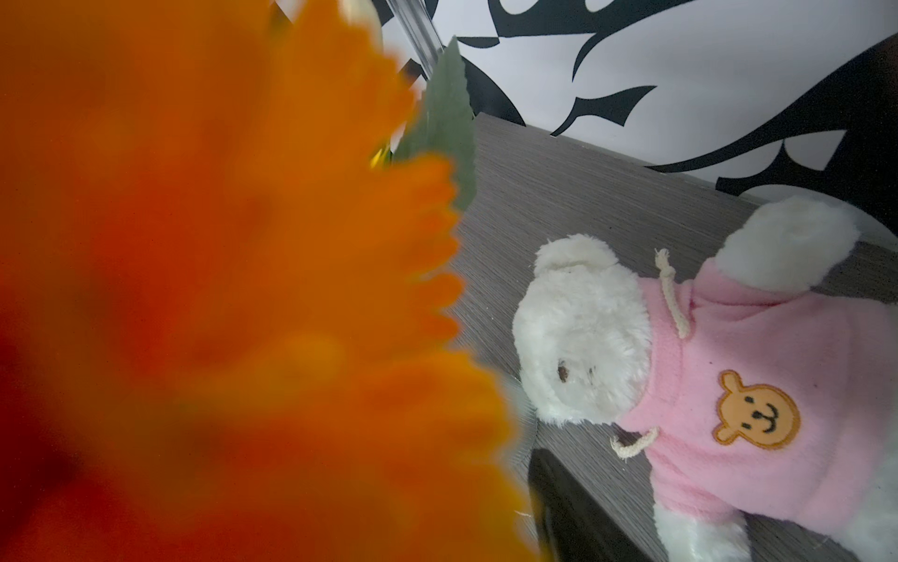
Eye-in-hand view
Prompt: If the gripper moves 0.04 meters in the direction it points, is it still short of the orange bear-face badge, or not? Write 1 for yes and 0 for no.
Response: 1

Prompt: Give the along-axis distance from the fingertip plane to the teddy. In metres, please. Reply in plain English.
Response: 0.108 meters more.

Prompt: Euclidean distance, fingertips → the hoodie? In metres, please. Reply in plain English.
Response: The gap is 0.196 meters.

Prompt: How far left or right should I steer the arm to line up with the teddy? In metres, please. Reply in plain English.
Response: Close to 0.098 meters to the right.

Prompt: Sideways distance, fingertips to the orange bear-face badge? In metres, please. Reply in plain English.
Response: From here, 0.171 meters to the right.

